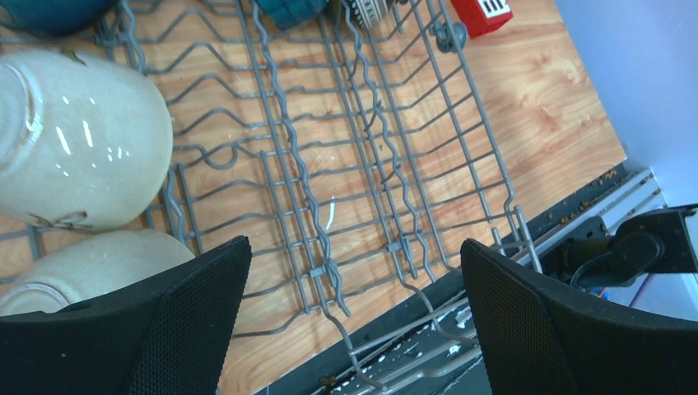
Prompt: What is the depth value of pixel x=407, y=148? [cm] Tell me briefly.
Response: I'd say 39.5 cm.

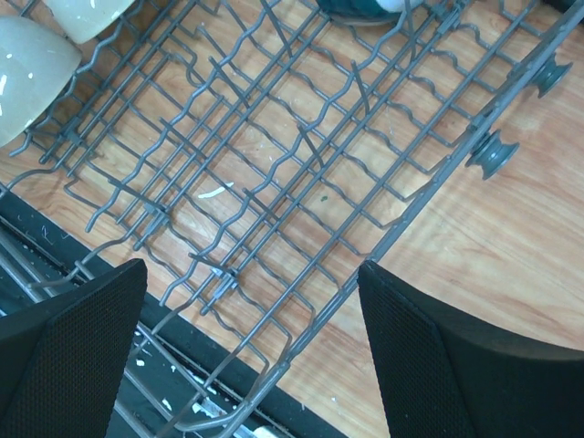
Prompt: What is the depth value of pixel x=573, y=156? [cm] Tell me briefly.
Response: I'd say 32.6 cm.

